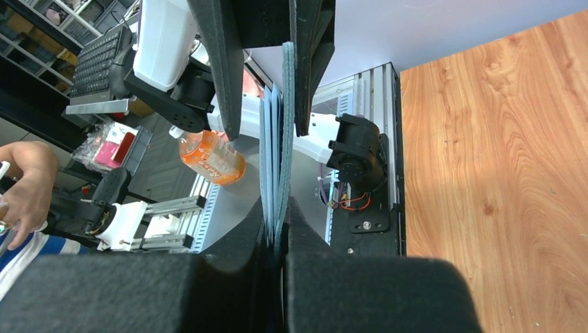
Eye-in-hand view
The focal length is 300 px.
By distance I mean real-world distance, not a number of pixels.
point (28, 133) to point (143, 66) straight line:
403.3 centimetres.
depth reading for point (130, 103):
49.1 centimetres.
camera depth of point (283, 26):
18.6 centimetres.
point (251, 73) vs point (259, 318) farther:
Point (251, 73).
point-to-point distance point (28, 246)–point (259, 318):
99.6 centimetres.
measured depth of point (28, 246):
77.5 centimetres.
